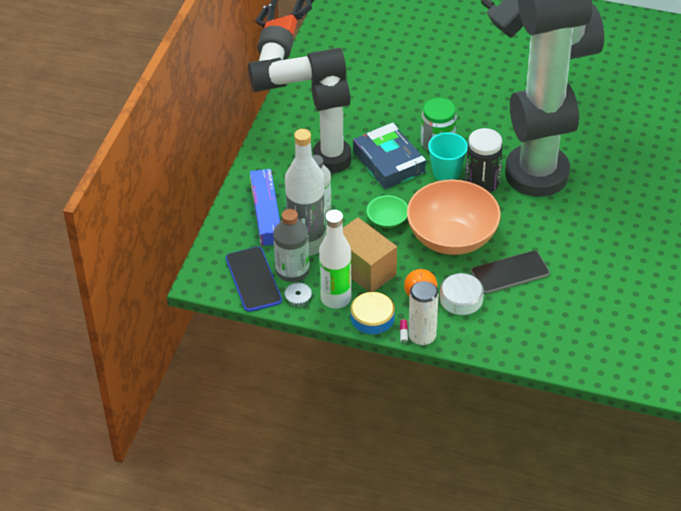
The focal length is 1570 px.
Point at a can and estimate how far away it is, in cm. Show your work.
Location: (423, 312)
Edges: (409, 312), (436, 313)
Apparent size = √((436 - 409)² + (313 - 312)²) = 27 px
Physical size ≈ 5.1 cm
Depth = focal length × physical size / apparent size = 1570 × 5.1 / 27 = 296.6 cm
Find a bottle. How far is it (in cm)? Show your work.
Location: (306, 191)
Edges: (286, 192), (323, 191)
Apparent size = √((323 - 286)² + (192 - 191)²) = 37 px
Physical size ≈ 7.3 cm
Depth = focal length × physical size / apparent size = 1570 × 7.3 / 37 = 309.8 cm
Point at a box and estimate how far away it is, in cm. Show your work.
Location: (389, 156)
Edges: (369, 172), (407, 140)
Apparent size = √((407 - 369)² + (172 - 140)²) = 50 px
Physical size ≈ 11.0 cm
Depth = focal length × physical size / apparent size = 1570 × 11.0 / 50 = 345.4 cm
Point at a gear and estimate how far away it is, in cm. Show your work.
Location: (298, 295)
Edges: (284, 295), (311, 295)
Apparent size = 311 - 284 = 27 px
Physical size ≈ 5.3 cm
Depth = focal length × physical size / apparent size = 1570 × 5.3 / 27 = 308.2 cm
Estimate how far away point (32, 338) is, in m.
3.855
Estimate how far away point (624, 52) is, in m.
3.594
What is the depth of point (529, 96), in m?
3.143
